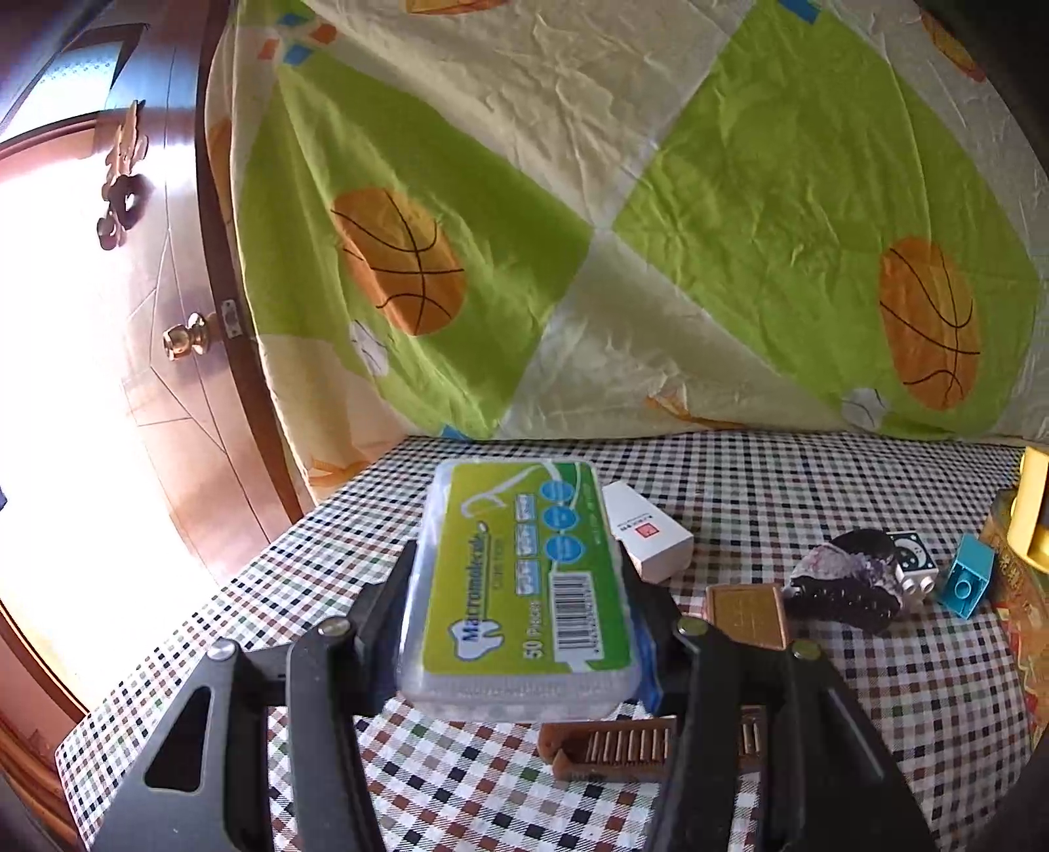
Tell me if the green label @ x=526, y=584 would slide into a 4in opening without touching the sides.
yes
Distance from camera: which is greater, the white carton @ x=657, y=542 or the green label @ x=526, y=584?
the white carton
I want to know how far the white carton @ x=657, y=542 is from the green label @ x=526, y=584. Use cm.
14.7cm
